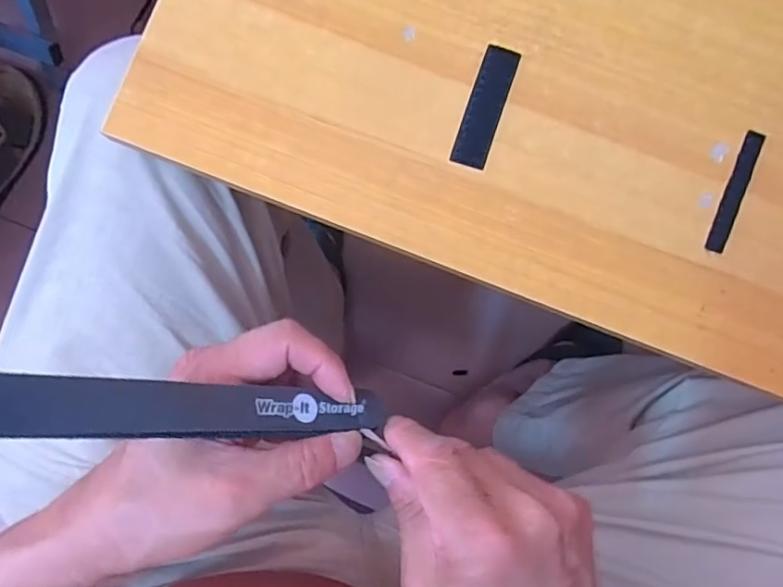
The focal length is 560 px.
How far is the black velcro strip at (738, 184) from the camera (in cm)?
30.3
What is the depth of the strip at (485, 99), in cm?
30.4
